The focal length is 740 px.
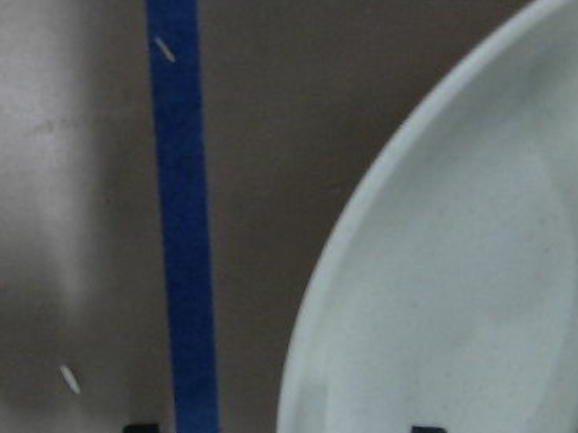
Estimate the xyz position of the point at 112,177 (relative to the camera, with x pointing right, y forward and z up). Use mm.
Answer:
(-37, 150, 8)

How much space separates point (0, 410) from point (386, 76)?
0.367 feet

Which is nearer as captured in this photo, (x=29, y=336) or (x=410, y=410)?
(x=29, y=336)

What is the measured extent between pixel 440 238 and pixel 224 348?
2.14 inches

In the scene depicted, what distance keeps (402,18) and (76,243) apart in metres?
0.082

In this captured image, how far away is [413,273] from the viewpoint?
0.169 m

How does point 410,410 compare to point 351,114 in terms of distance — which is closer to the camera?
point 351,114

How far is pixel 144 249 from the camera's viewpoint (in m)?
0.156

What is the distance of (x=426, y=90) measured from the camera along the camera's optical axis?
16.0cm

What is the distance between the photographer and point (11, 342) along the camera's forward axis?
0.510ft

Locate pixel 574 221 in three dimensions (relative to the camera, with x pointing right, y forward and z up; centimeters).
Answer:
(6.4, 17.3, -0.1)

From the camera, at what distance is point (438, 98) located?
15.8cm

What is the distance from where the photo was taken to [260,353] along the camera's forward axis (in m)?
0.169

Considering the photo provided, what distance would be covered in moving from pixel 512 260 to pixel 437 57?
50mm

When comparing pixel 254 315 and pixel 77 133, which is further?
pixel 254 315

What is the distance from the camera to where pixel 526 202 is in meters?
0.169

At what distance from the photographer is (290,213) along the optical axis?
161 mm

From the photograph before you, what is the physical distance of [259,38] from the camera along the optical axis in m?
0.149

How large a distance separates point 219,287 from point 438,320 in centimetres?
5.2

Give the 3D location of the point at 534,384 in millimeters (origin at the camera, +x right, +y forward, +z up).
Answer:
(59, 184, -41)

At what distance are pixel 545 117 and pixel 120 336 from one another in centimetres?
10.4
